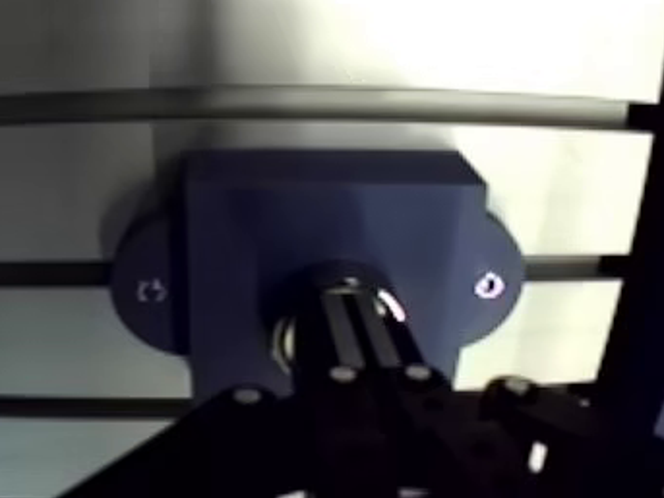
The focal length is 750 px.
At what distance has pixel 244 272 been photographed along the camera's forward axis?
0.602 ft

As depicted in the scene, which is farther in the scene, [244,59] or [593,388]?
[593,388]

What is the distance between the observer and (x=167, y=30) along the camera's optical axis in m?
0.177

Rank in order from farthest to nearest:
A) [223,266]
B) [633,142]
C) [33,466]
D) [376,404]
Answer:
[33,466]
[633,142]
[223,266]
[376,404]

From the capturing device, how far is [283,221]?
0.180 metres

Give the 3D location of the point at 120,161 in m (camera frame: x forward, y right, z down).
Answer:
(0.192, -0.056, -0.023)

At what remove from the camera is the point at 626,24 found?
19.2cm

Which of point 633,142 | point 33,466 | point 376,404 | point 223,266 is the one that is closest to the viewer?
point 376,404

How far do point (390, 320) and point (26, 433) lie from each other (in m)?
0.137

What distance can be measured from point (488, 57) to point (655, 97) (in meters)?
0.057

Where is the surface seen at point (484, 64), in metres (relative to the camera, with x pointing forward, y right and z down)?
(0.193, 0.042, -0.049)

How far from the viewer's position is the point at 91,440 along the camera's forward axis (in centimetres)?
23.3

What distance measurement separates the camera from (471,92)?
0.663 feet

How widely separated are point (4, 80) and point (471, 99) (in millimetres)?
126

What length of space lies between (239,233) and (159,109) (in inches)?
1.66

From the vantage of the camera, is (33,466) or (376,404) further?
(33,466)

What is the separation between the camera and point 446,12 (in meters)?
0.185

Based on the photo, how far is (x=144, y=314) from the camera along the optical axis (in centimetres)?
20.2

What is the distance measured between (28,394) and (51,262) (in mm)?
47

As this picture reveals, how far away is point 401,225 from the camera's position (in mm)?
186

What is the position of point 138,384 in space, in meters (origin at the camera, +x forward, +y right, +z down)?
(0.224, -0.060, 0.043)

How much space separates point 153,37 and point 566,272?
0.145 m

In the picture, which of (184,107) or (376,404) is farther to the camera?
(184,107)
